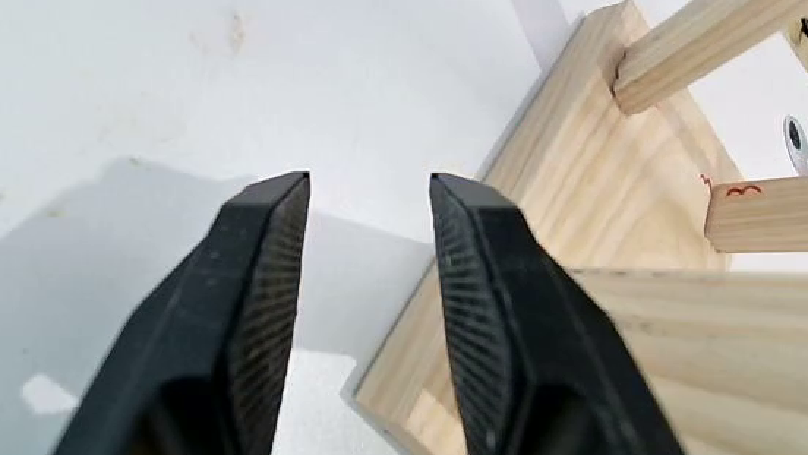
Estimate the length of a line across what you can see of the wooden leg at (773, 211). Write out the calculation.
Actual size: about 3.3 cm
Endpoints: (773, 180), (775, 250)
Size in pixels = sqrt((775 - 773)^2 + (250 - 180)^2) = 70 px
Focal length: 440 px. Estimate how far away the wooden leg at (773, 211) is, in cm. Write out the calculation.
Depth = focal length * actual size / size in pixels = 440 * 3.3 / 70 = 20.7 cm
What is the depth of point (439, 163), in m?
0.176
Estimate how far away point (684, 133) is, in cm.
23.4
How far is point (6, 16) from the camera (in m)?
0.110
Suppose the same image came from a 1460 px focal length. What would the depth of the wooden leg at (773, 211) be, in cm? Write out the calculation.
Depth = focal length * actual size / size in pixels = 1460 * 3.3 / 70 = 68.8 cm
